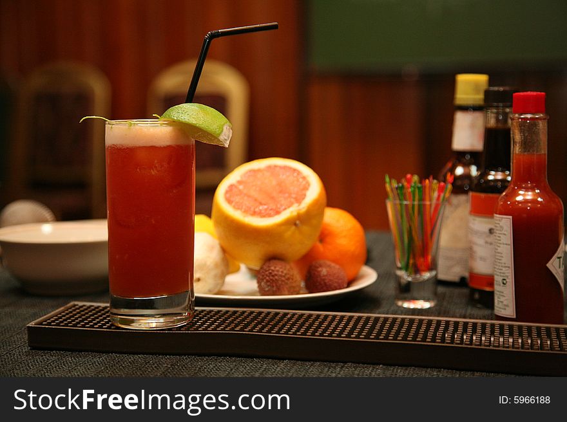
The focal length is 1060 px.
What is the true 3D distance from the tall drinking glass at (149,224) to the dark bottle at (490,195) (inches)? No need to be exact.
11 inches.
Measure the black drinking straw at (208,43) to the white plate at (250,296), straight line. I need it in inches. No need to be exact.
8 inches.
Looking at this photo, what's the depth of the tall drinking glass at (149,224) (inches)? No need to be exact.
29 inches.
